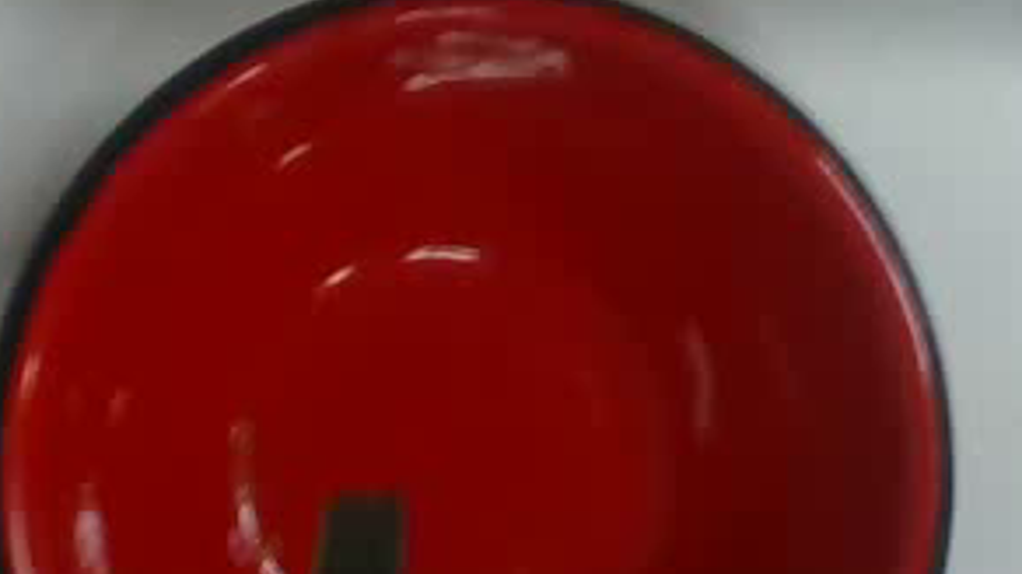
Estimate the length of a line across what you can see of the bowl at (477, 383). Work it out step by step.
Real span ~ 15.4 cm
Opposite edges: (9, 312), (946, 481)
Span in pixels = sqrt((946 - 9)**2 + (481 - 312)**2) = 952 px
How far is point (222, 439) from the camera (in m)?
0.381
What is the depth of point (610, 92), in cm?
36.1
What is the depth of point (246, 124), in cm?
35.0
